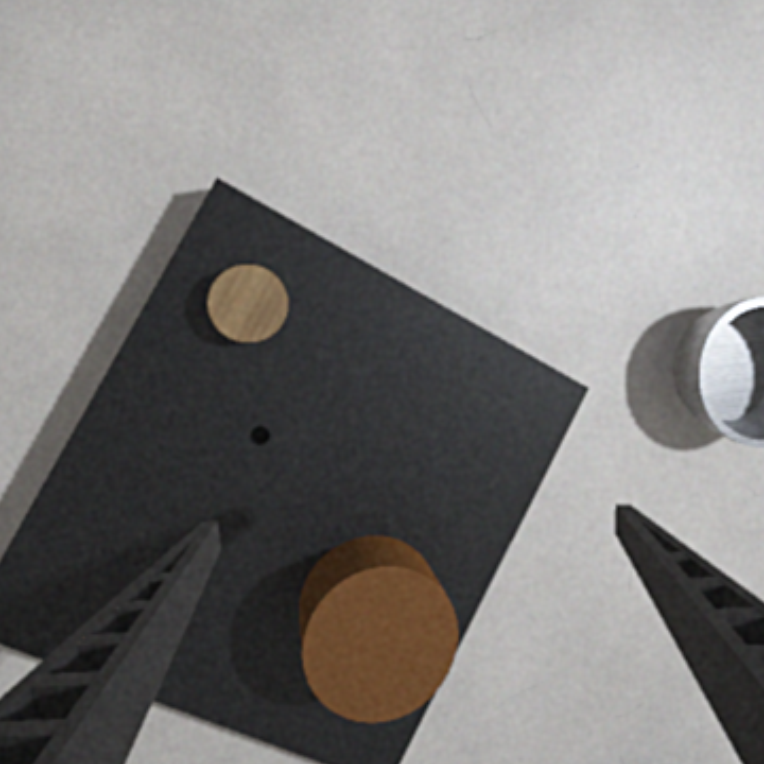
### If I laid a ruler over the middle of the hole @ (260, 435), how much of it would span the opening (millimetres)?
Approximately 6 millimetres

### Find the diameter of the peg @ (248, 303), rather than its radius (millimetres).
Approximately 23 millimetres

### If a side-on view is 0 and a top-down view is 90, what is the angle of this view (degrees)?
Approximately 78°

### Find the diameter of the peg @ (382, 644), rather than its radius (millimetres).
Approximately 47 millimetres

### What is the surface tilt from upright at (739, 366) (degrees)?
Approximately 90°

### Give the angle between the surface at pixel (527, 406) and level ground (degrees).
Approximately 0°

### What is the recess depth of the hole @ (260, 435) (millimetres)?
Approximately 11 millimetres

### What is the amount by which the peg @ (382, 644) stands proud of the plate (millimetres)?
Approximately 25 millimetres

